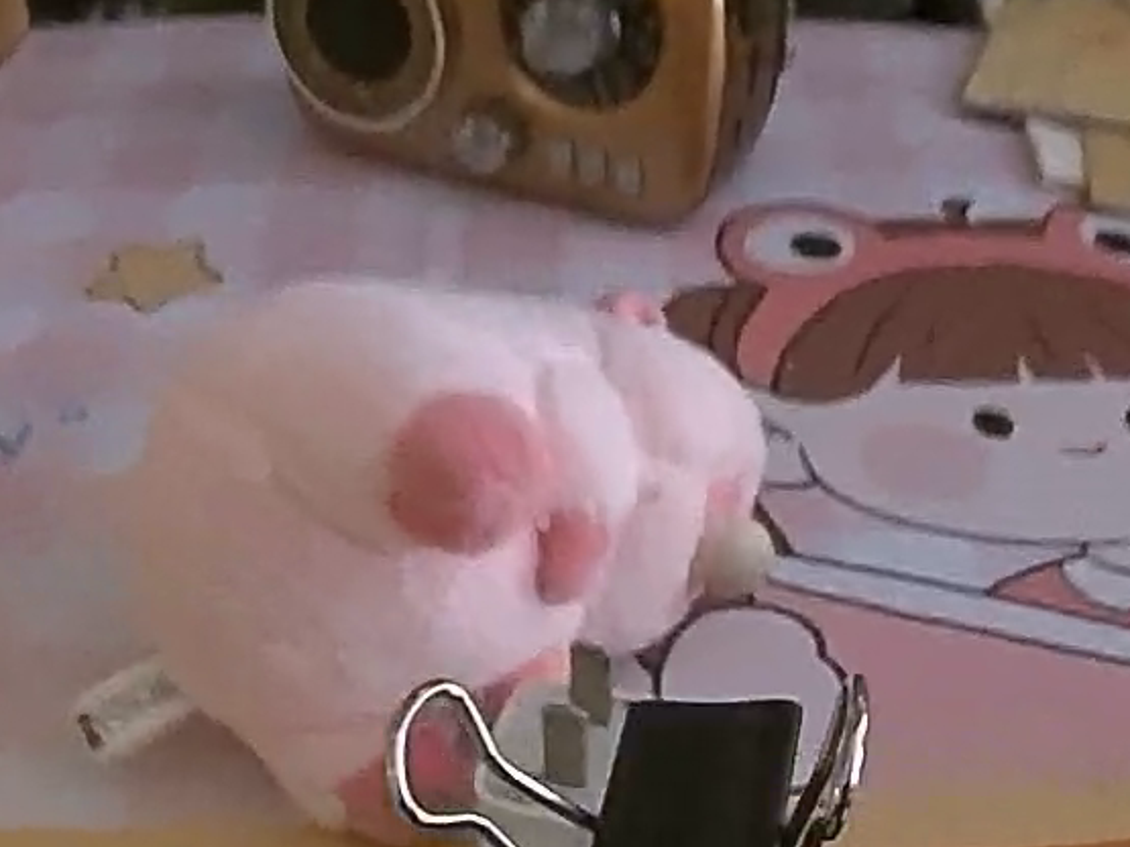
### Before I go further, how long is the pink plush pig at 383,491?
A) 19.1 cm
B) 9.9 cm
B

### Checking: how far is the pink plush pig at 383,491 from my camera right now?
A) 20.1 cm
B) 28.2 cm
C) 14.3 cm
A

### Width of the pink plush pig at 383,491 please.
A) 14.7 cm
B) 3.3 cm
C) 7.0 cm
C

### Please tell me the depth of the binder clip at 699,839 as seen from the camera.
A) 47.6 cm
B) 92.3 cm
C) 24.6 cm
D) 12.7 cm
D

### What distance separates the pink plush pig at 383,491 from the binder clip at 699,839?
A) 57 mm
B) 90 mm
B

